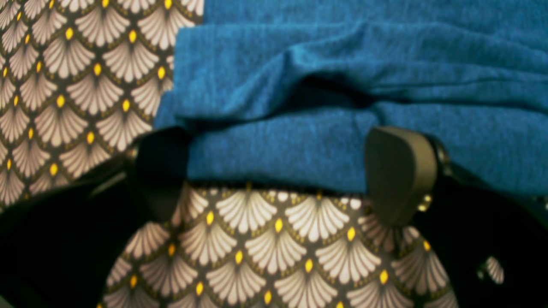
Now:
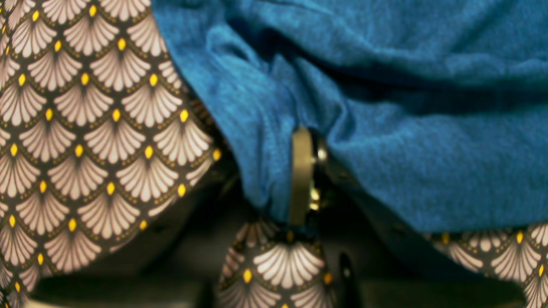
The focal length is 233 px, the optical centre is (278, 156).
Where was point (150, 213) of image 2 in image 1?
hidden
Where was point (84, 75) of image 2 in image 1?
[98, 64]
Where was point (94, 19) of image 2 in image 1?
[106, 11]
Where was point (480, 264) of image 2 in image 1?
hidden
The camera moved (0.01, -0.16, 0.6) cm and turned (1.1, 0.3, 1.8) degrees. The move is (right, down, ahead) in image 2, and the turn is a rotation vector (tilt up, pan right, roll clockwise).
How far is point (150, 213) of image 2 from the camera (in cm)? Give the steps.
Same point in image 1: hidden, so can't triangulate
Depth by eye ~ 12.3 cm
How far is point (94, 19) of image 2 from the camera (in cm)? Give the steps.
Same point in image 1: (106, 11)
Lens distortion: small
Without the rotation = (106, 11) rotated by (-1.1, -0.3, -1.8) degrees = (102, 22)
Shift in x = 102 - 94 = 8 px, too small to triangulate
Depth by eye ~ 12.9 cm
